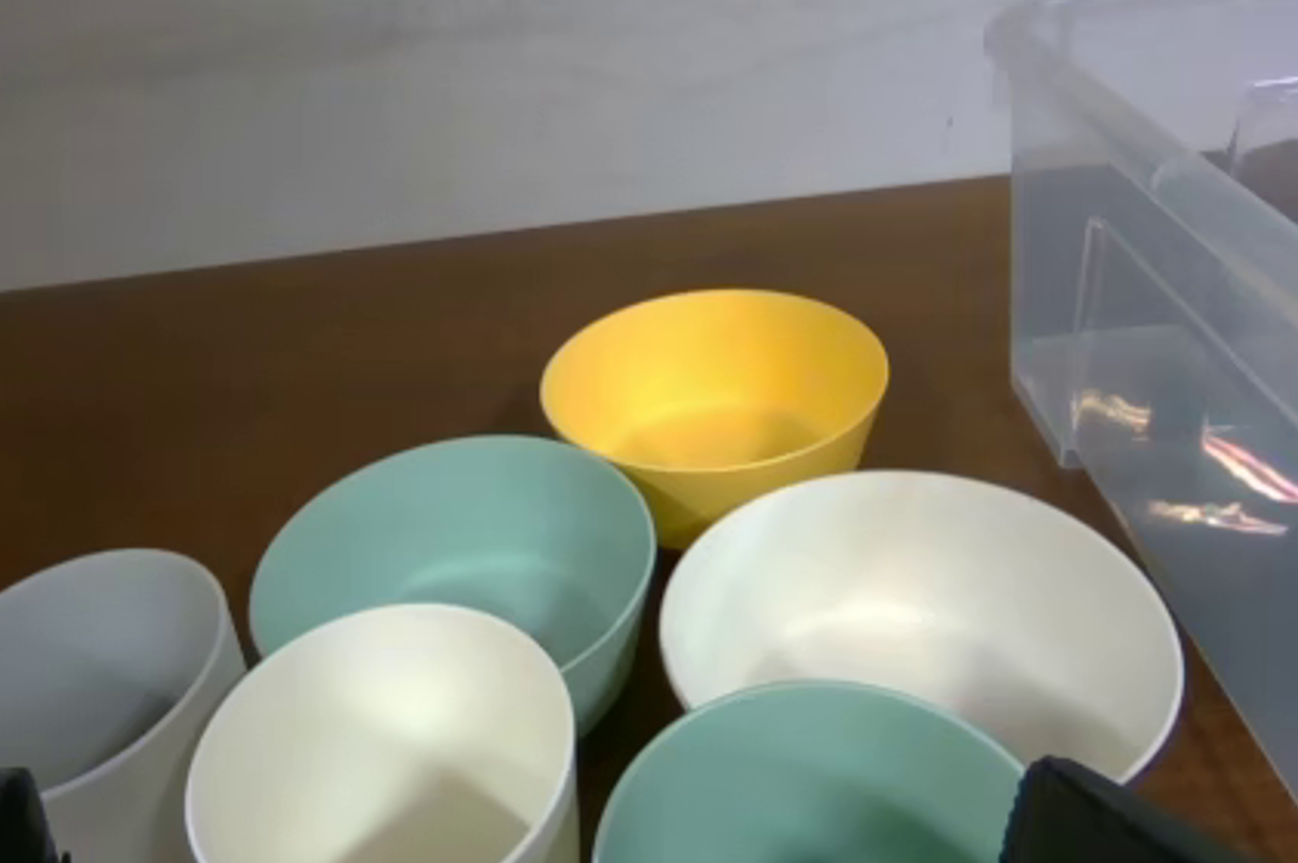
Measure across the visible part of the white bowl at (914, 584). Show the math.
True span ≈ 11.9 cm
Opposite edges: (679, 568), (1180, 653)
Span in the image = √((1180 - 679)² + (653 - 568)²) = 508 px
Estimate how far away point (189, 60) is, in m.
0.564
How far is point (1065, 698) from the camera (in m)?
0.262
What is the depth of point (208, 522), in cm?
41.1
